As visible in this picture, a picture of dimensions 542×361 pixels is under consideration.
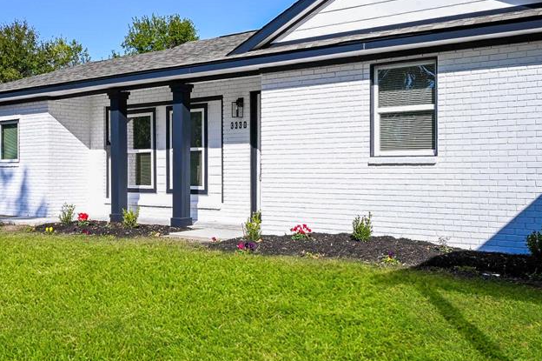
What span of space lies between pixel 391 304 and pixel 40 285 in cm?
371

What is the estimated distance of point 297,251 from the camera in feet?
26.7

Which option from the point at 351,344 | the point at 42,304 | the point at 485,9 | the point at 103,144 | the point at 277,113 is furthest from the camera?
the point at 103,144

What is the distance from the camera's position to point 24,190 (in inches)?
537

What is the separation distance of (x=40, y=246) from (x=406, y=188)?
5.77m

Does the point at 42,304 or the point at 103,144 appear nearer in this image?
the point at 42,304

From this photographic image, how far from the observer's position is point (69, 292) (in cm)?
556

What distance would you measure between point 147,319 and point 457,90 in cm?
570

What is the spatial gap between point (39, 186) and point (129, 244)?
18.9 ft

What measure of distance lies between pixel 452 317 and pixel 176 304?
2477 millimetres

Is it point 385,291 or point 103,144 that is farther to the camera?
point 103,144

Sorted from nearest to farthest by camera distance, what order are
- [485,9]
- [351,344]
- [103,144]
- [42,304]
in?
[351,344]
[42,304]
[485,9]
[103,144]

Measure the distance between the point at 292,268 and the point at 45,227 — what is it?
6488 mm

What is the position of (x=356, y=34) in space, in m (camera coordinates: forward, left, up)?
(9.01, -1.36, 2.35)

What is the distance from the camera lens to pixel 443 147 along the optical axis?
27.2ft

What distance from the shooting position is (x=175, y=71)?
35.8 feet

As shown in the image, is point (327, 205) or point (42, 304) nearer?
point (42, 304)

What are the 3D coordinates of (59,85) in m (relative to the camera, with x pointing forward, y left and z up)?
(12.52, 4.97, 2.23)

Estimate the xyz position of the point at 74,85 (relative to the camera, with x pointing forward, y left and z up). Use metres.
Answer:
(12.35, 4.55, 2.19)

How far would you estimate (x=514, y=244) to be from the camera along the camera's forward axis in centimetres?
778

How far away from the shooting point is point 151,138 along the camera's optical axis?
13.0 meters

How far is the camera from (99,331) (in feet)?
14.4

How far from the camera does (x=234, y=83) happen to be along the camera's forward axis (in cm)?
1186
